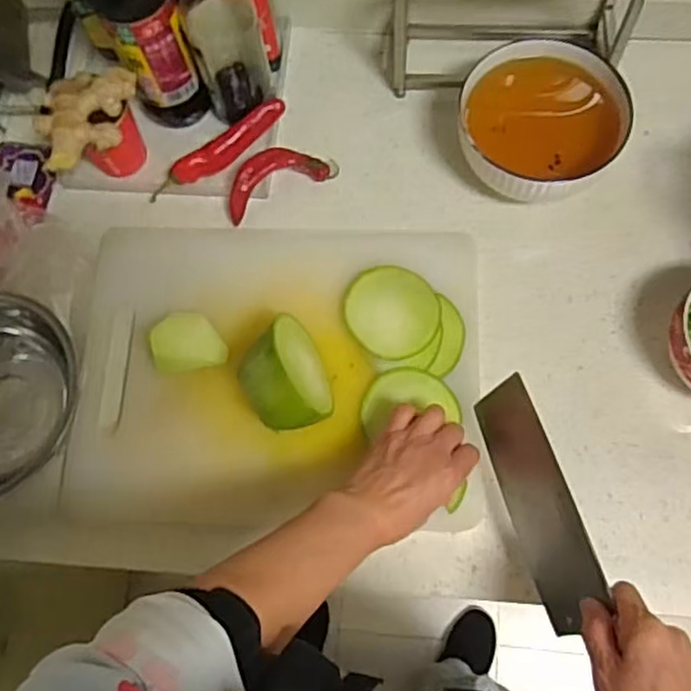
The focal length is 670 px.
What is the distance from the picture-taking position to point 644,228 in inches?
25.59

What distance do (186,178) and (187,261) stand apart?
0.086 metres

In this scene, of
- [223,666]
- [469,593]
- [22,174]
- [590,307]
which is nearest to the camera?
[223,666]

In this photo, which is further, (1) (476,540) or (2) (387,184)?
(2) (387,184)

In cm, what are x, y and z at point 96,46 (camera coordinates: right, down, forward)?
(-27.1, -32.8, 73.8)

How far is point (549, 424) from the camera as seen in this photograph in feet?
1.961

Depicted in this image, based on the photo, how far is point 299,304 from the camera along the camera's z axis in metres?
0.656

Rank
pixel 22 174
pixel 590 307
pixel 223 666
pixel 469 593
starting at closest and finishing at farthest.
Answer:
1. pixel 223 666
2. pixel 469 593
3. pixel 590 307
4. pixel 22 174

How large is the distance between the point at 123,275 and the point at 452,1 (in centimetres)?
44.8

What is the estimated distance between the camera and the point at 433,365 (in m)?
0.602

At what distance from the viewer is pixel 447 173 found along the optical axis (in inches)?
27.15

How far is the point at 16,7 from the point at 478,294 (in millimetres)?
551

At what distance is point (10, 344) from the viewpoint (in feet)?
2.003

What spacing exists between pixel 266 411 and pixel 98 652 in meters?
0.253

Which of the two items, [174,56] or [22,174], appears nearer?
[174,56]

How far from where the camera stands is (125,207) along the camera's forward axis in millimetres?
701

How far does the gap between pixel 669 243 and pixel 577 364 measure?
15.7cm

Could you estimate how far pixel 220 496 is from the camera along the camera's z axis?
58.9cm

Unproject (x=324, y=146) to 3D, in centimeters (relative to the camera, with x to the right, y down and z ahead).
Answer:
(-2.2, -21.1, 70.7)

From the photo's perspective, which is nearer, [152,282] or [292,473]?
[292,473]

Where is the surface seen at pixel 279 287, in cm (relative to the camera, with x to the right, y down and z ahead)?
(-6.4, -5.7, 66.3)

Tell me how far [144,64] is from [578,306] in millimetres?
470

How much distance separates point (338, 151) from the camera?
27.71 inches
